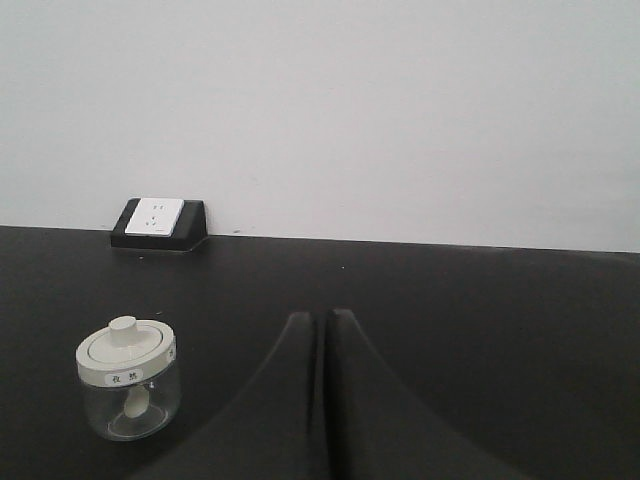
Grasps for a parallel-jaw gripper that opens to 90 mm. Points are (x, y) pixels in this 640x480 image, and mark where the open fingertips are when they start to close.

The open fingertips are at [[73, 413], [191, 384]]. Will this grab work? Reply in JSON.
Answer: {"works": false, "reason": "slips"}

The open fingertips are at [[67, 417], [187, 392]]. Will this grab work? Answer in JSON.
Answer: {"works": false, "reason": "slips"}

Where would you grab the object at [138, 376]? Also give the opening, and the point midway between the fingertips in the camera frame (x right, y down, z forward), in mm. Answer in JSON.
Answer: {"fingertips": [[71, 369], [181, 343]], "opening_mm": 90, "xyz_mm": [-166, 117, 435]}

